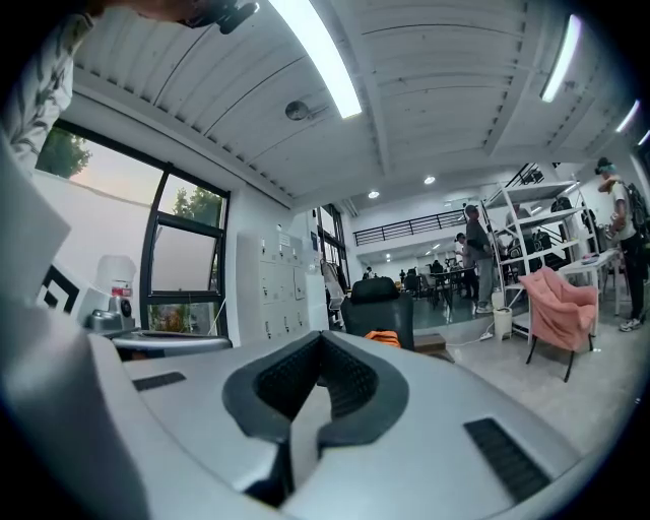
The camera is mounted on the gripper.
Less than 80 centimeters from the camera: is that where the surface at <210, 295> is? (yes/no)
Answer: no
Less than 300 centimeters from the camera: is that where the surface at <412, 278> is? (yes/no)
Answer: no
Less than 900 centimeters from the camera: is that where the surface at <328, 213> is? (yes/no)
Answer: yes
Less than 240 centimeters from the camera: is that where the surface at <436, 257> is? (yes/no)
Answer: no
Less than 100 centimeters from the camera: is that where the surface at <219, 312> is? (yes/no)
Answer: no
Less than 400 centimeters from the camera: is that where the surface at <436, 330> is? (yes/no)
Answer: yes
